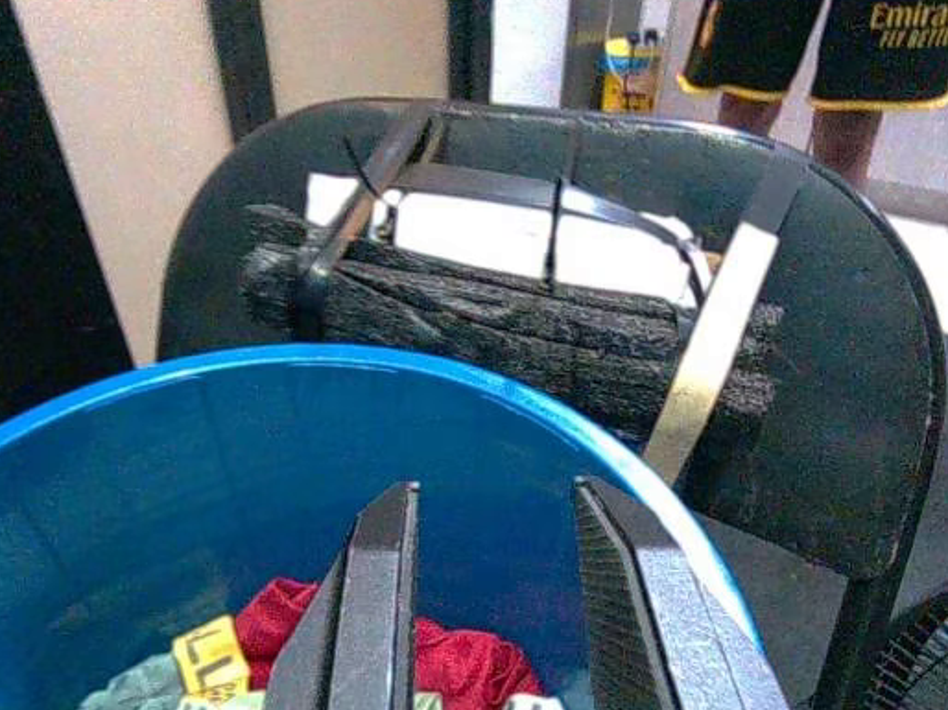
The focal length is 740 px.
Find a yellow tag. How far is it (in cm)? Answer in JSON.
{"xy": [214, 672], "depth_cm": 37.7}
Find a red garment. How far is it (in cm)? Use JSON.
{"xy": [473, 668], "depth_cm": 34.0}
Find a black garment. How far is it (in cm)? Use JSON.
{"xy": [895, 28], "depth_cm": 89.2}
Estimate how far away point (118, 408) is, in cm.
31.7
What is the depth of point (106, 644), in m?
0.358
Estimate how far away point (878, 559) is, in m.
0.330
